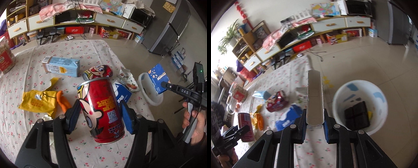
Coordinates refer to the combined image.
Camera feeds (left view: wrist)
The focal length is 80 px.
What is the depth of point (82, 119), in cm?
18.6
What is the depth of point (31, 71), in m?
0.210
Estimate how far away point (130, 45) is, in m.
1.225
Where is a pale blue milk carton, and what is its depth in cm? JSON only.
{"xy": [62, 66], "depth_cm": 20.5}
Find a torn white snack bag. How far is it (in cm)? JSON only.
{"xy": [127, 80], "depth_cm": 30.0}
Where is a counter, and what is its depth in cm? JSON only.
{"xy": [98, 51], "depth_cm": 34.2}
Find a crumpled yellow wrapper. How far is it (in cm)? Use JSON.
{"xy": [38, 101], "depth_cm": 16.3}
